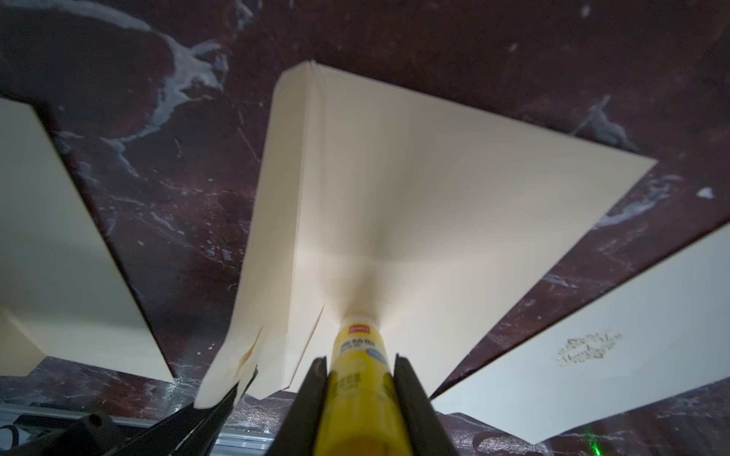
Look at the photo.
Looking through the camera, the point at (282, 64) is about 0.08 meters away.
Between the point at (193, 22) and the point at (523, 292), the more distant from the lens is the point at (523, 292).
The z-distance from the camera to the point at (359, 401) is 0.07 meters.
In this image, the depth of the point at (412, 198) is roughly 0.10 meters.
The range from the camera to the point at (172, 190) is 0.11 meters.
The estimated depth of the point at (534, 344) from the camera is 0.14 meters.
